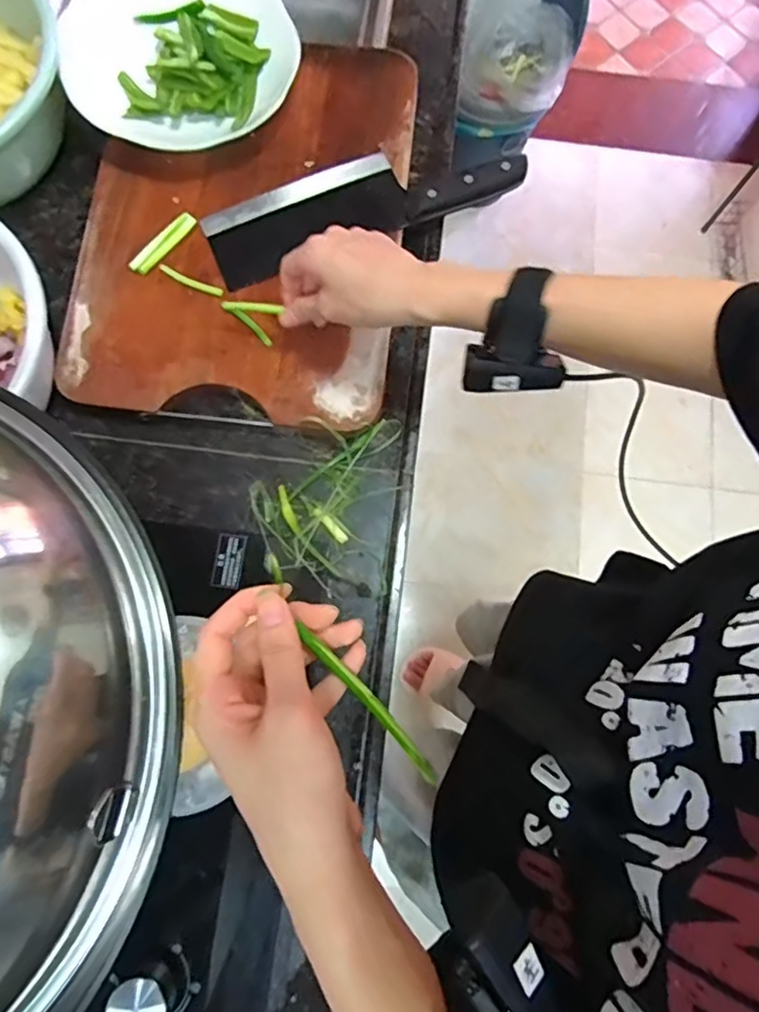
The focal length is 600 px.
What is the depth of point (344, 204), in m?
0.535
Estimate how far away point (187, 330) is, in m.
0.536
